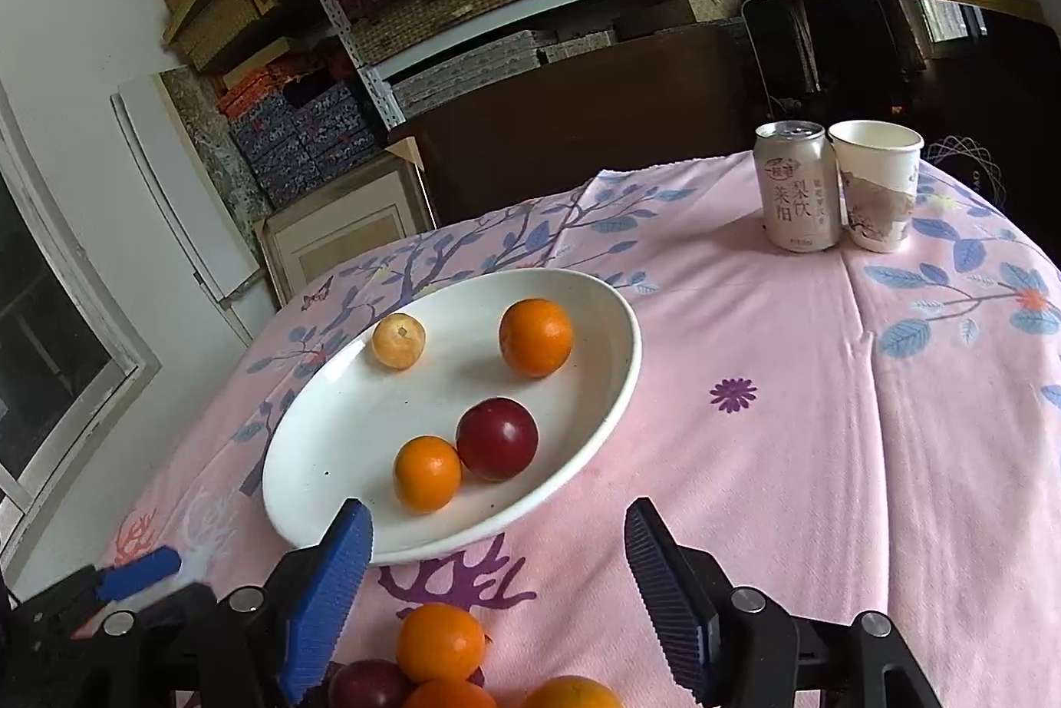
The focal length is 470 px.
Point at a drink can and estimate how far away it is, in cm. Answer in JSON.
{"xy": [793, 155], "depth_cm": 24.6}
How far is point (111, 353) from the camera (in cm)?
104.4
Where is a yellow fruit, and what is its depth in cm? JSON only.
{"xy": [397, 342], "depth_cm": 35.1}
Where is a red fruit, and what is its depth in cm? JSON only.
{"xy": [495, 436], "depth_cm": 22.4}
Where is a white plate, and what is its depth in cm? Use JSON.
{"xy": [333, 450], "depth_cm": 32.4}
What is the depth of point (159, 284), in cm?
111.9
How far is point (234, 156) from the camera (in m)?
1.308
